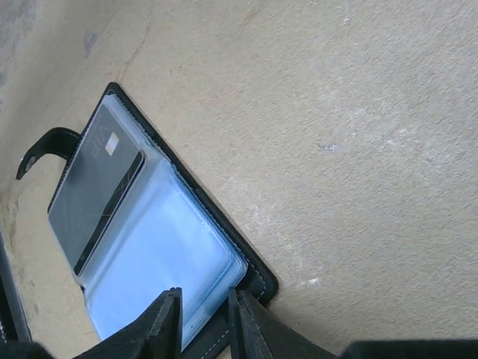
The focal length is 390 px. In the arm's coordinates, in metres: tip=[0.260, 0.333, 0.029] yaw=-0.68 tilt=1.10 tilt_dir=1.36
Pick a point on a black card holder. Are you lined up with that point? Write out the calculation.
Black card holder: at (258, 283)
Spot straight below the gripper: (224, 279)
Offset right in the picture ≈ 0.013 m
Offset up in the picture ≈ -0.001 m
Picture right, in the arm's axes = (cos(yaw), sin(yaw)) = (cos(-0.68), sin(-0.68)) = (0.778, -0.629)
Picture up, in the arm's axes = (-sin(yaw), cos(yaw)) = (0.629, 0.778)
Move = offset right * picture right + offset up * picture up = 0.013 * (0.778, -0.629) + (-0.001) * (0.629, 0.778) = (0.009, -0.009) m
Target = tip + move = (0.260, 0.333) + (0.009, -0.009) = (0.269, 0.324) m
Distance to move = sqrt(0.009^2 + (-0.009)^2) = 0.013 m
Lined up (within 0.02 m)? 0.013 < 0.02, so yes
